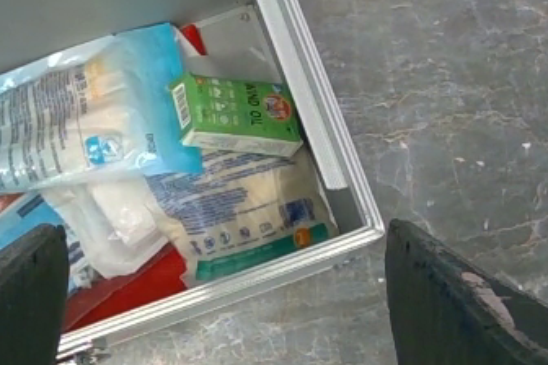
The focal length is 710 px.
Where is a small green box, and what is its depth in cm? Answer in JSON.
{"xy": [237, 113], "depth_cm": 33.6}
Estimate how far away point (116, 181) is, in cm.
33.8
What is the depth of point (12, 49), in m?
0.353
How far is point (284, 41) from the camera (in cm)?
27.7
